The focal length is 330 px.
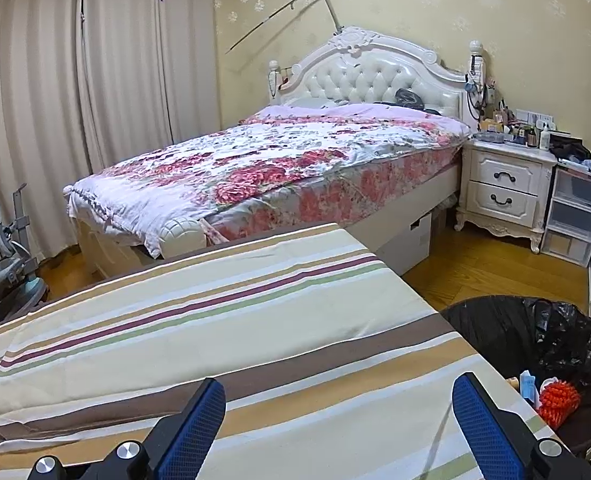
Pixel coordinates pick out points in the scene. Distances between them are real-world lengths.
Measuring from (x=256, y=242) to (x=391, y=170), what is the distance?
31.89 inches

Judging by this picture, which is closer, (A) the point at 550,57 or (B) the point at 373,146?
(B) the point at 373,146

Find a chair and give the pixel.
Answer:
(6,267)

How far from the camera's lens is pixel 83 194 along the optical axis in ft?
4.139

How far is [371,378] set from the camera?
0.744 feet

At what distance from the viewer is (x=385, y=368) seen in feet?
0.767

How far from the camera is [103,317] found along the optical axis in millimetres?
358

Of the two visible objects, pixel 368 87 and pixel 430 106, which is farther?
pixel 368 87

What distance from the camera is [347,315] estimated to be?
29.9 centimetres

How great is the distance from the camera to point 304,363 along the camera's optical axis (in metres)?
0.253

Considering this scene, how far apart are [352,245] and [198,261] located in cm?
21.2

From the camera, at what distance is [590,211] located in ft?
3.936

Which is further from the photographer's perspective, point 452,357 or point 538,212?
point 538,212

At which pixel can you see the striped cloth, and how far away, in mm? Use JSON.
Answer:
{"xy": [172, 363], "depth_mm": 271}

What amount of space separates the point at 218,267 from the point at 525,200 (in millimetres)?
1676

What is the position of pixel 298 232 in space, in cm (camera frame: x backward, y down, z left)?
(-48.7, -1.1, -0.5)

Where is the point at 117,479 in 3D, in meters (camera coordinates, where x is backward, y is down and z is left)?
(-0.053, 0.052, 0.044)

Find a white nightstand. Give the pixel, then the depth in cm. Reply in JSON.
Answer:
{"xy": [504, 186], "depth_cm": 149.9}

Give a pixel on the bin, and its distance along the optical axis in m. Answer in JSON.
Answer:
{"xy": [564, 341], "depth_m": 0.322}

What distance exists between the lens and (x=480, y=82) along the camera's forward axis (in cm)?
165.2

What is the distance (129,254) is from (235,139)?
94.5cm

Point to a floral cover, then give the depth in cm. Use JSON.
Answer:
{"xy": [279, 160], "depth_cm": 92.5}
